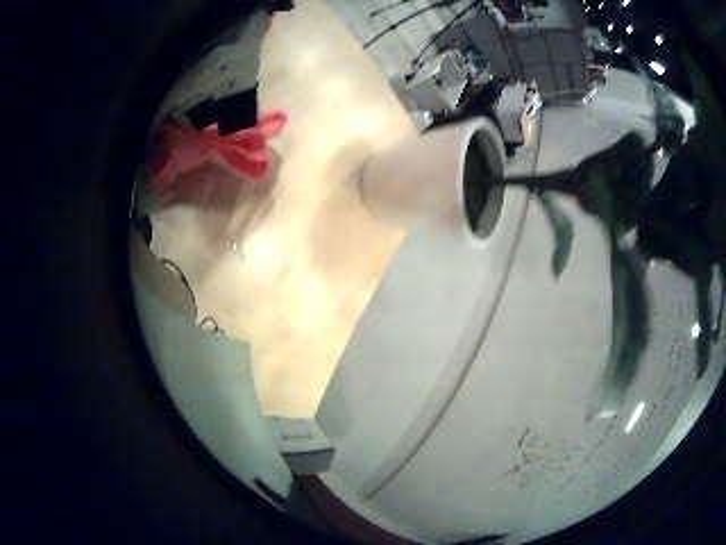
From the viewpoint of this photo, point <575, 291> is 52.0cm away.
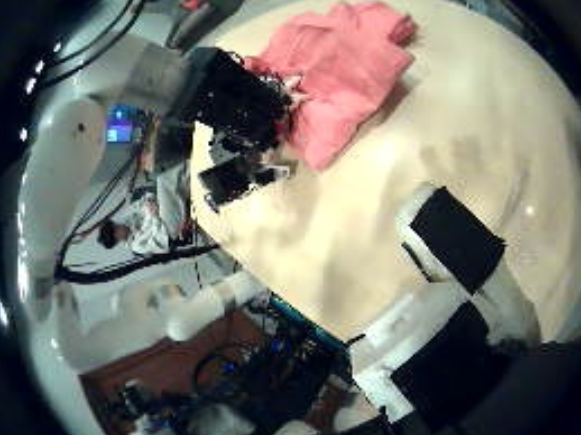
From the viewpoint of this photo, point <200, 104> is 14.4cm away.
